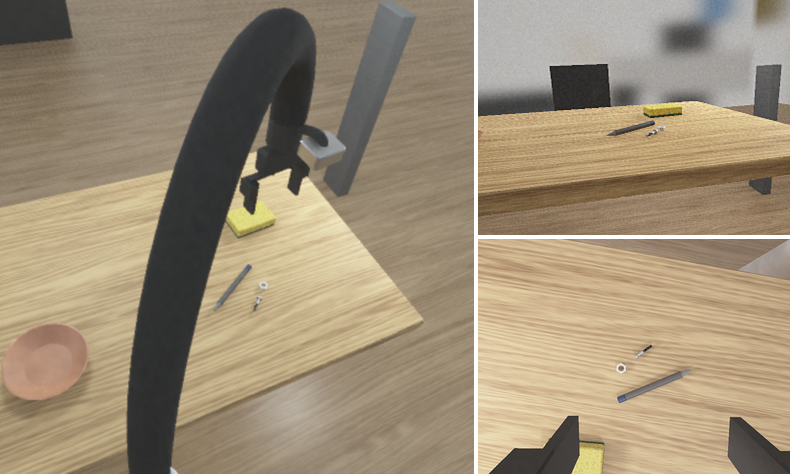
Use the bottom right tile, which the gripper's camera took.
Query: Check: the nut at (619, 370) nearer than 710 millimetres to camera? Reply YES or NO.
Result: YES.
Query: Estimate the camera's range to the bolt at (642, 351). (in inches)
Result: Somewhere near 15 inches.
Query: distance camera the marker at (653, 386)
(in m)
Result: 0.39 metres or so.
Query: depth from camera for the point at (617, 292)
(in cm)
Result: Its depth is about 39 centimetres.
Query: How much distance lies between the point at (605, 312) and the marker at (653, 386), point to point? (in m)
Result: They're about 0.15 metres apart.
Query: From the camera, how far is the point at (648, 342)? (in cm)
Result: The camera is 40 centimetres from the point at (648, 342).
